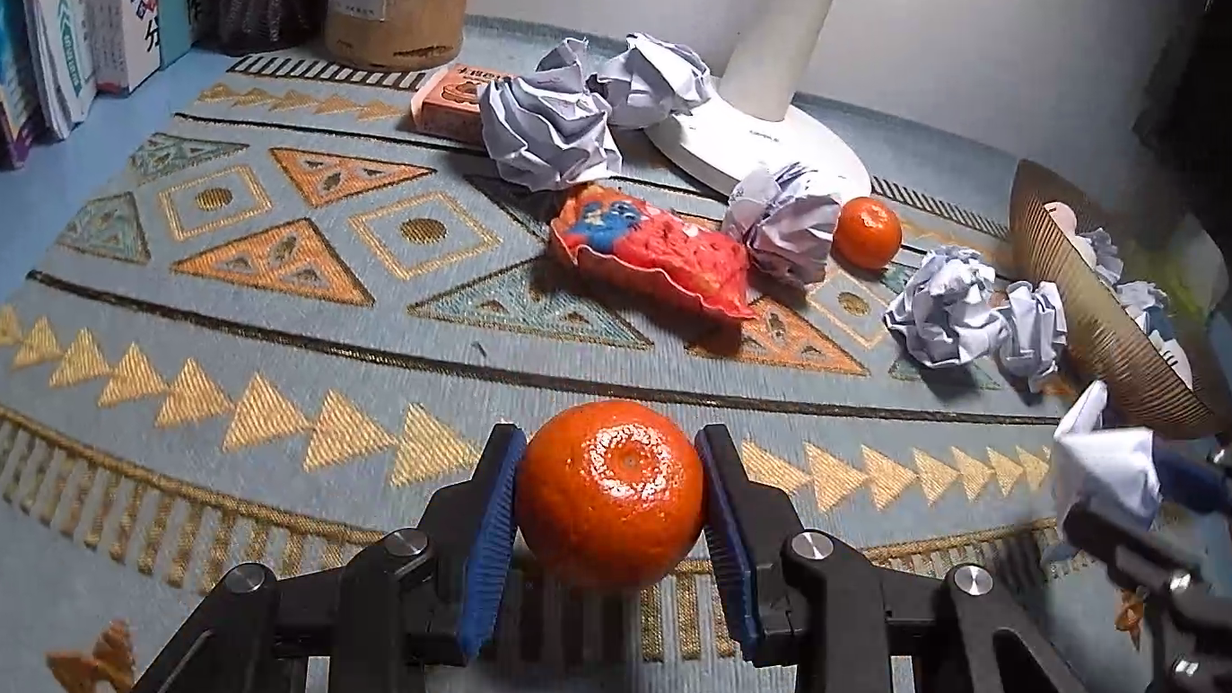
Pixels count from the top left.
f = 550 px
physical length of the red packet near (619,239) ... 7.9 cm
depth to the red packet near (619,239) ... 20.1 cm
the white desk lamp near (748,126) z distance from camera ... 32.7 cm
